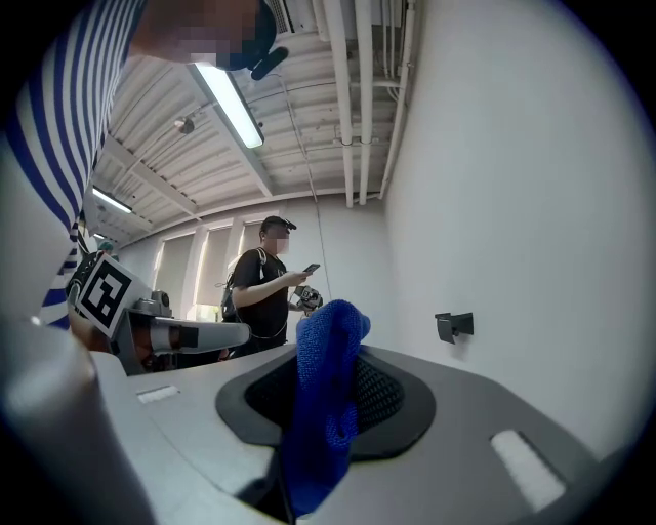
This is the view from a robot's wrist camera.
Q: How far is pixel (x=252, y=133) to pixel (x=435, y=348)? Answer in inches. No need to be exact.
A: ~92 inches
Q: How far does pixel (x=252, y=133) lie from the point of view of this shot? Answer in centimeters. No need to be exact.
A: ~117 centimeters
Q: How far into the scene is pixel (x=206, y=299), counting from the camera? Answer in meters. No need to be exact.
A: ~2.31 meters
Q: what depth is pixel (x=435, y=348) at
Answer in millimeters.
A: ~806 millimeters
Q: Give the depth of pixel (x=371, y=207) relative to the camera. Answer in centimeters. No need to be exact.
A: ~214 centimeters
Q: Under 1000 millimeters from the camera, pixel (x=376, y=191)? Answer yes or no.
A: no
